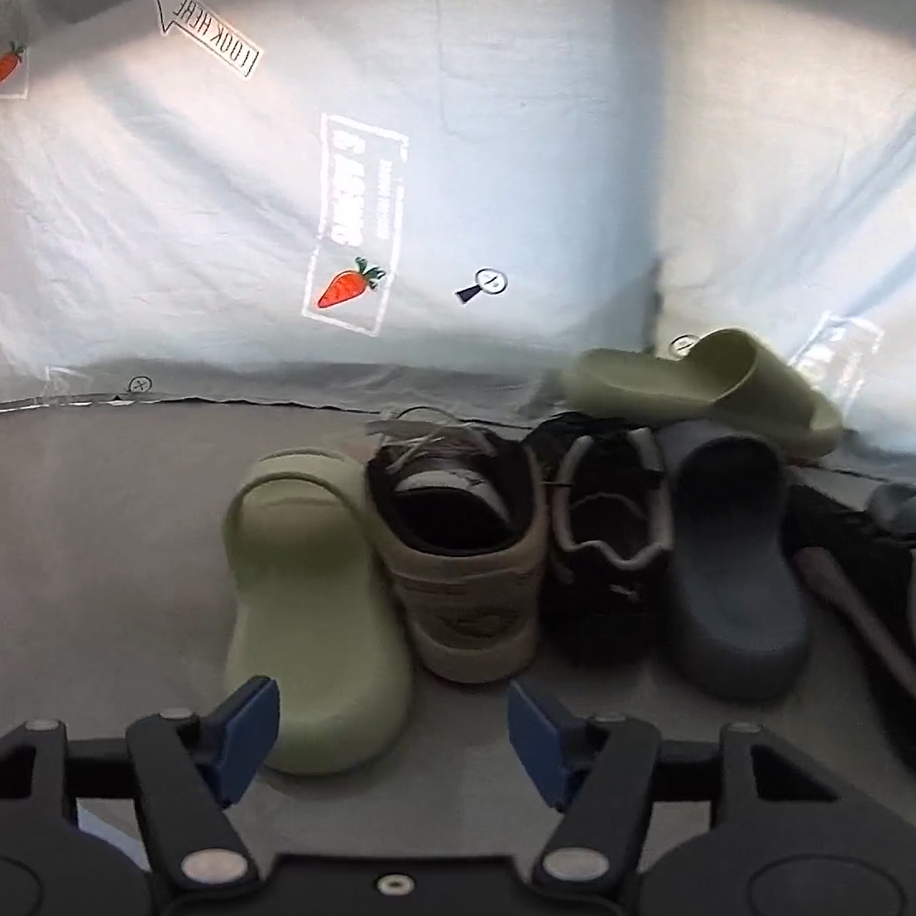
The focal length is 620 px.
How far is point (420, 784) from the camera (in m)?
0.276
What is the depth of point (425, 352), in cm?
57.5
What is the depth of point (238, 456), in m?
0.522
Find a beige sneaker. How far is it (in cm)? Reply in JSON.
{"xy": [462, 571], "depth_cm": 27.7}
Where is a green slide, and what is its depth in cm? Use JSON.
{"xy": [309, 625], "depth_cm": 31.5}
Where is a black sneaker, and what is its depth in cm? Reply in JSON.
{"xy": [602, 542], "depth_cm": 27.9}
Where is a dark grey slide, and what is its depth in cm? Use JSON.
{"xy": [731, 575], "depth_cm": 32.0}
